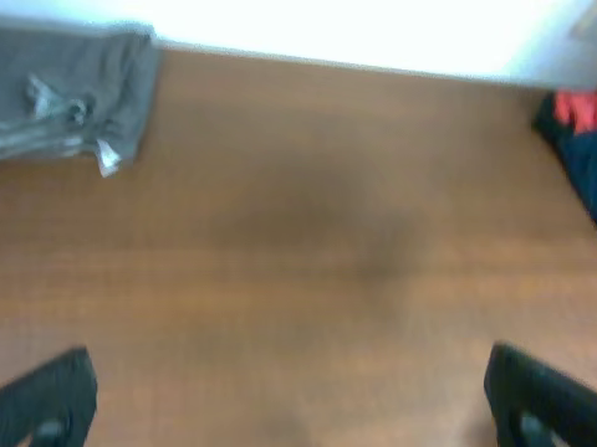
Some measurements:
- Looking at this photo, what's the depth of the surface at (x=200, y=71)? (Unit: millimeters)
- 686 mm.
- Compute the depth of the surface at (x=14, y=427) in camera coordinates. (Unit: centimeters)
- 6.8 cm.
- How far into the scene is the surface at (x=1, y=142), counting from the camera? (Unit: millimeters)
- 480 mm.
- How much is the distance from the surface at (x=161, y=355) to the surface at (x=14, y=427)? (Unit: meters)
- 0.386 m.
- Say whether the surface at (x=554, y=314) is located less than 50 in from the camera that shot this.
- Yes.
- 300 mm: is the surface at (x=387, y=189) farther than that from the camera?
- Yes.
